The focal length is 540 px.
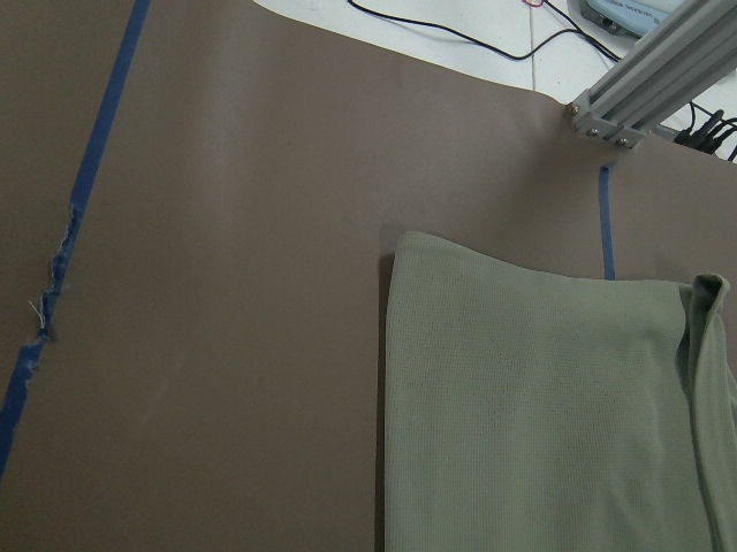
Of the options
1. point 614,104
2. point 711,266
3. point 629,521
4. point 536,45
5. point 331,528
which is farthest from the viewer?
point 536,45

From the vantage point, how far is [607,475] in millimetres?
378

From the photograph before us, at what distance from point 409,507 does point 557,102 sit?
0.373 metres

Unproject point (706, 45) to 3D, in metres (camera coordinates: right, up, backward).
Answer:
(0.244, 0.170, -0.385)

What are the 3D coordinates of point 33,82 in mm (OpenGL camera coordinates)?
(-215, 127, -342)

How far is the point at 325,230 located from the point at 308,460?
0.152 meters

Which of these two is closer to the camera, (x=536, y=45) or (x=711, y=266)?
(x=711, y=266)

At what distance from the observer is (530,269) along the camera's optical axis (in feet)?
1.375

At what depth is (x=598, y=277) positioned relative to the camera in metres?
0.439

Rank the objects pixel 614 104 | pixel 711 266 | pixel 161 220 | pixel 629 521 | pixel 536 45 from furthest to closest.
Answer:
pixel 536 45, pixel 711 266, pixel 614 104, pixel 629 521, pixel 161 220

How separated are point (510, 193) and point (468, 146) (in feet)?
0.171

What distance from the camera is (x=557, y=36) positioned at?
69.1 cm

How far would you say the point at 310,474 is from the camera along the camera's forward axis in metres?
0.316

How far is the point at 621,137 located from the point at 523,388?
26.0cm

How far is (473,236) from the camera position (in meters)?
0.413

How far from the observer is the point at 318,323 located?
1.144ft

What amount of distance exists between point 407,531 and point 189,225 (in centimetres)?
23.3

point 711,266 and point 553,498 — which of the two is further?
point 711,266

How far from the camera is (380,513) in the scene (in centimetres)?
32.2

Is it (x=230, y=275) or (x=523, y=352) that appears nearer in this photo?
(x=230, y=275)

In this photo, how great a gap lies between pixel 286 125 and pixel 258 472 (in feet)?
0.783

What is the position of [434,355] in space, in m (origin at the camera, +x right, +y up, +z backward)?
(0.045, -0.053, -0.367)

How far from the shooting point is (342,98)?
0.416 meters
